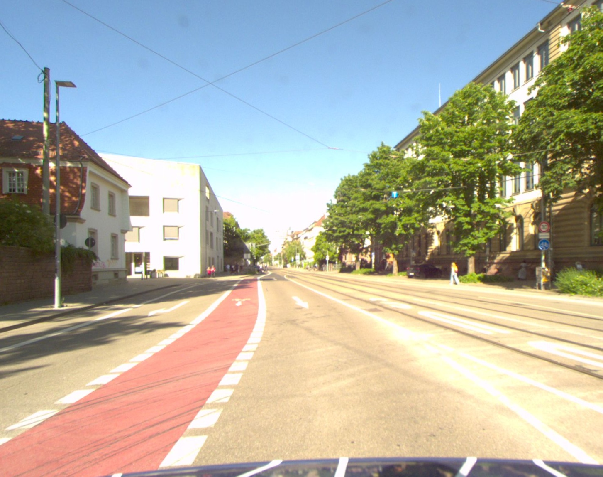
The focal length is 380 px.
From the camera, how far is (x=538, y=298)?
16.3 metres

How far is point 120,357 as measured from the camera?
7.68m

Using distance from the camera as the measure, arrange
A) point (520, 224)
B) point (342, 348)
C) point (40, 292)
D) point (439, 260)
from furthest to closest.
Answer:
point (439, 260) → point (520, 224) → point (40, 292) → point (342, 348)

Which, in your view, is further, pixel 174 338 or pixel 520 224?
pixel 520 224

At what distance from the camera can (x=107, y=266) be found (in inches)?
1140

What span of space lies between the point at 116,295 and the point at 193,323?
12.5m

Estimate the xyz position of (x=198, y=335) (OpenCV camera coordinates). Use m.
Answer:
(-2.47, 2.43, 9.57)

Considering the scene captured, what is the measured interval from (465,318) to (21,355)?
35.5 ft

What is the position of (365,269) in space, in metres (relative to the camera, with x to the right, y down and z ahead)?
(10.41, 4.89, 58.02)

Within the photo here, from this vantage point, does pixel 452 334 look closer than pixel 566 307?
Yes

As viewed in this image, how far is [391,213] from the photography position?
132ft

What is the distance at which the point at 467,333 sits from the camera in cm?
831

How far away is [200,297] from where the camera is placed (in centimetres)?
2042

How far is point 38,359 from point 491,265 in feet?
112

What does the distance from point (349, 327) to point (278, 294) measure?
1142cm

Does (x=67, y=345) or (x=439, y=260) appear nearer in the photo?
(x=67, y=345)

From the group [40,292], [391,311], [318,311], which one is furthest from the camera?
[40,292]

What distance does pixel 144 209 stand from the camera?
47.6 meters

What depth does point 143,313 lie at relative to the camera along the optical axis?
1465cm

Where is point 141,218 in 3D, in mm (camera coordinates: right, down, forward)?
(-18214, -2145, 47092)

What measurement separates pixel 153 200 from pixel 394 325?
42741 millimetres

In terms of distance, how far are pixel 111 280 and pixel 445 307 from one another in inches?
976

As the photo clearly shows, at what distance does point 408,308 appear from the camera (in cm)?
1306
